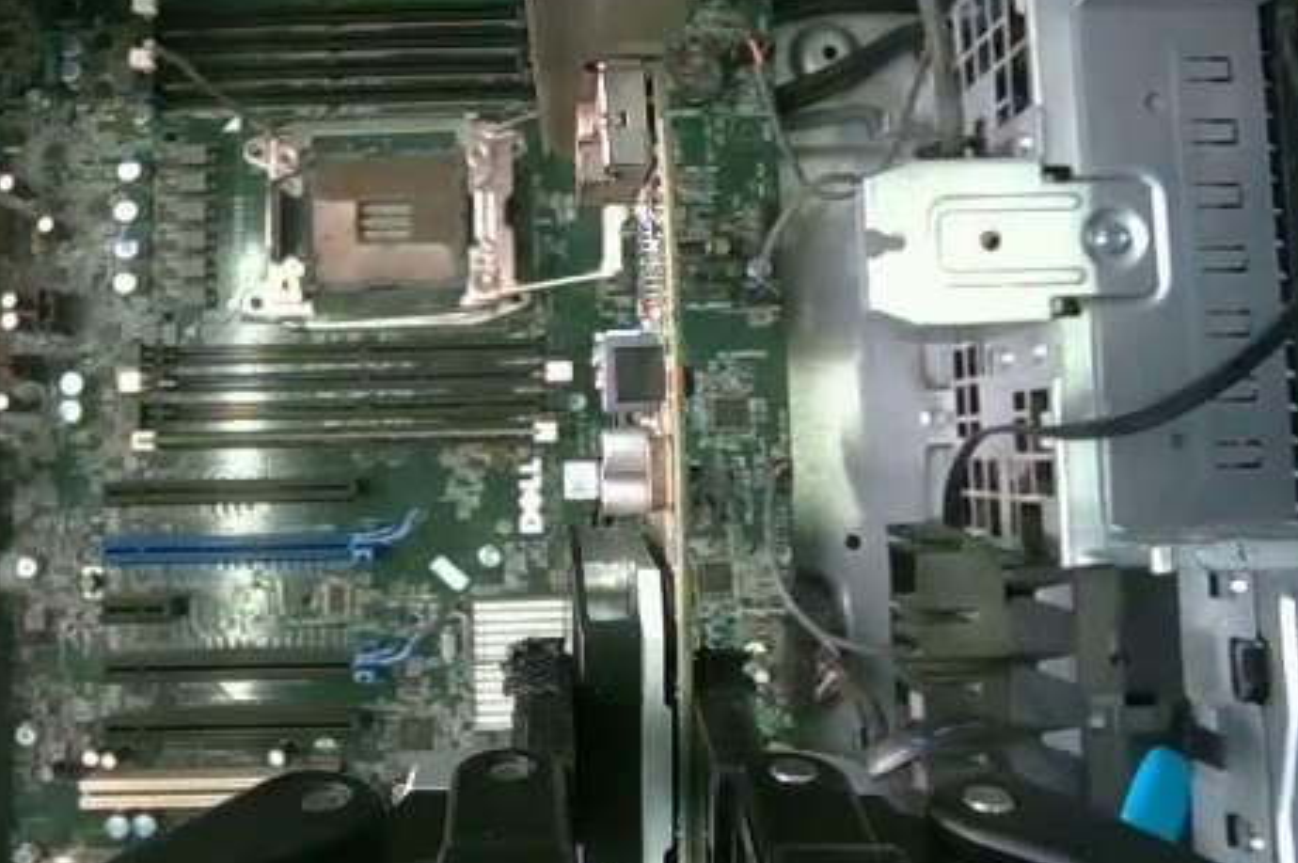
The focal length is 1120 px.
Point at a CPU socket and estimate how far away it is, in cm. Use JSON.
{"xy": [387, 210], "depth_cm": 40.3}
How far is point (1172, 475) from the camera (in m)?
0.315
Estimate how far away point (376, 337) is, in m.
0.399
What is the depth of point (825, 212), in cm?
41.1
